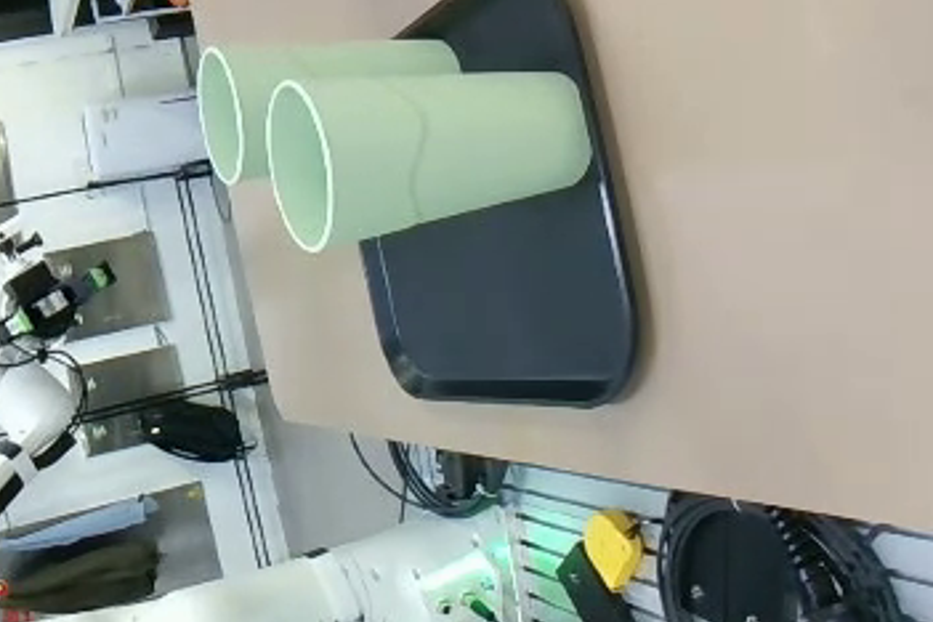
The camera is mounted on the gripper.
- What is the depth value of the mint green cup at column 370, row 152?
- 17.2 inches.
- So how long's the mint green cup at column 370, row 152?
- 6.6 inches.
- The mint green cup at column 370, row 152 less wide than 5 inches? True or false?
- True.
